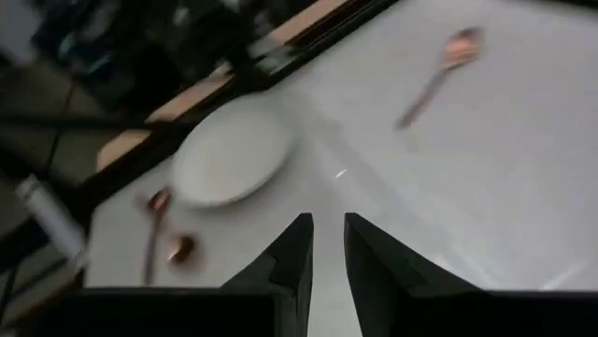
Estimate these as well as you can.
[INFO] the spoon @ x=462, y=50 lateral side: right
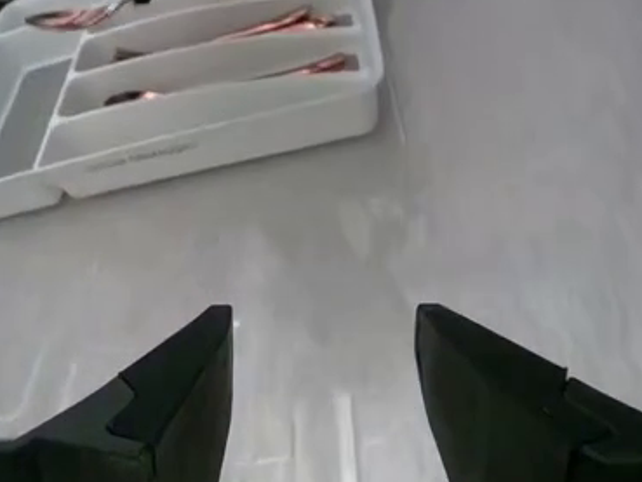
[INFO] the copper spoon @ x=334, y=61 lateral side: right
